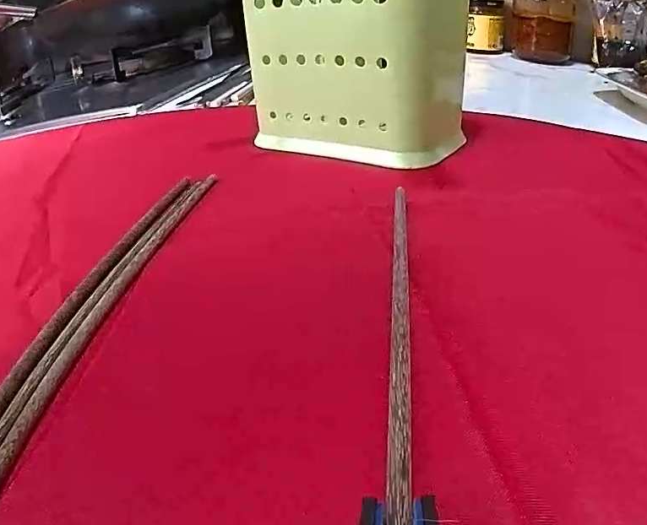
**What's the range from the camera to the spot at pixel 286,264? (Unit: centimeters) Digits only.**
23.3

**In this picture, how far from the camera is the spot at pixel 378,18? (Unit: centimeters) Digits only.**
27.7

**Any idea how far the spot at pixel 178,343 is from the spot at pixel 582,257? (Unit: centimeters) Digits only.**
18.1

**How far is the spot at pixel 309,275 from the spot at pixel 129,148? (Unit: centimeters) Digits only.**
27.8

